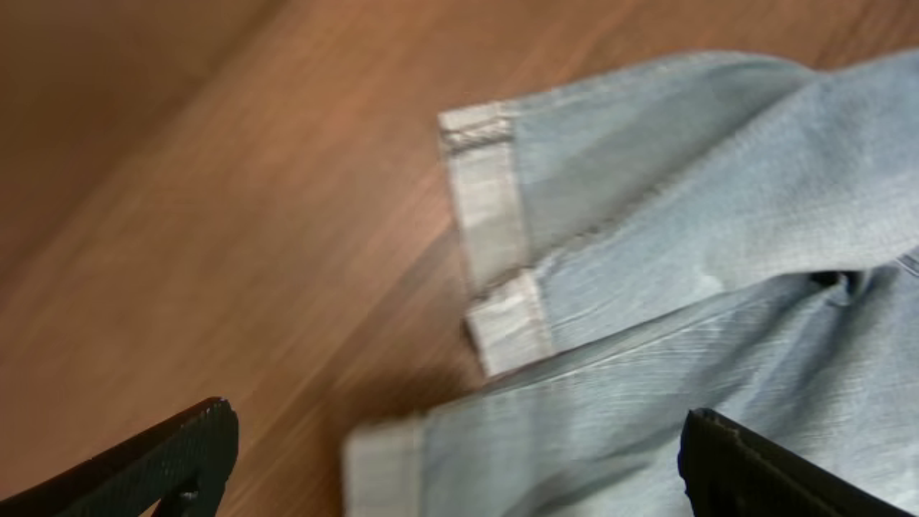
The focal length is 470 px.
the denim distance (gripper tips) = 21.5 centimeters
